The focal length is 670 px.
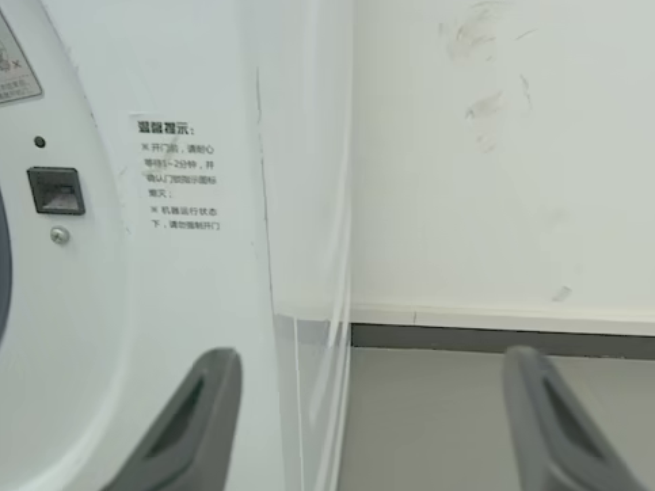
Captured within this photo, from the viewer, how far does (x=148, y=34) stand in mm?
263

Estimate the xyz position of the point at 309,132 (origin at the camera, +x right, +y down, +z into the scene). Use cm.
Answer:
(-1.0, -6.8, 42.0)

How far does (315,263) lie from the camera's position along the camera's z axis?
1.538 feet

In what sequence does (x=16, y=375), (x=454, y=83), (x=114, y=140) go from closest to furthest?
(x=114, y=140)
(x=16, y=375)
(x=454, y=83)

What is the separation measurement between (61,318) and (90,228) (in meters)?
0.059

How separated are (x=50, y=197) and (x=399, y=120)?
617mm

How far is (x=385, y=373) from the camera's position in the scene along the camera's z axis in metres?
0.979

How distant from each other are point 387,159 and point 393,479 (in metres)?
0.416

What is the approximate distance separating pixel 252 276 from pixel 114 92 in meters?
0.093

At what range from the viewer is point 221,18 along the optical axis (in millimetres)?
258

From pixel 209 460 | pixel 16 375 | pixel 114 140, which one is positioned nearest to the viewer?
pixel 209 460

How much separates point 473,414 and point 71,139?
715 mm

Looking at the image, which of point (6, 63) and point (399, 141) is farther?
point (399, 141)

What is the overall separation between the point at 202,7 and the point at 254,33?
0.021m

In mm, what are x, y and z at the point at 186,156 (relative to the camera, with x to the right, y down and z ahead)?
(-57, -36, 283)

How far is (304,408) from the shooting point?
16.42 inches

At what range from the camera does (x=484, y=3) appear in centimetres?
79.9

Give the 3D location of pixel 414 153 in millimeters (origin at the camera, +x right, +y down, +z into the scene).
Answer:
(114, -120, 898)

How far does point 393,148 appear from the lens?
89.9 centimetres

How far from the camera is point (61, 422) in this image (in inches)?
15.02

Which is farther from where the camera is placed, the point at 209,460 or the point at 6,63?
the point at 6,63

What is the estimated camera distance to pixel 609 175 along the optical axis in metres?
0.861

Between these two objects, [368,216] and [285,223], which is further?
[368,216]
